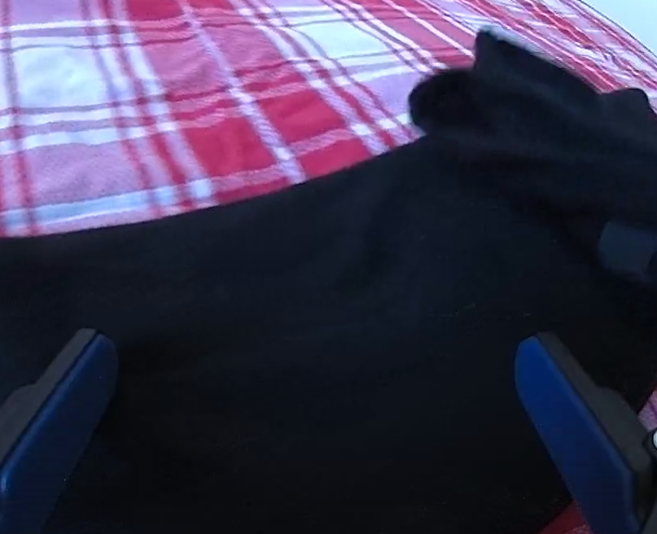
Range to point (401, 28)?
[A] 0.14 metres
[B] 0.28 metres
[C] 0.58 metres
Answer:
B
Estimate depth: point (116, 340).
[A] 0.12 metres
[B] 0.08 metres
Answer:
A
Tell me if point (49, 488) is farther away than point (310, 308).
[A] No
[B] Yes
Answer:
A
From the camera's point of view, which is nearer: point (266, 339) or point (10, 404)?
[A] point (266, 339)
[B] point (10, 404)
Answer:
B
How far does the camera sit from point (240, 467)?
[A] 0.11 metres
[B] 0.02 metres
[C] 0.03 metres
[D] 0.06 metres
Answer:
A
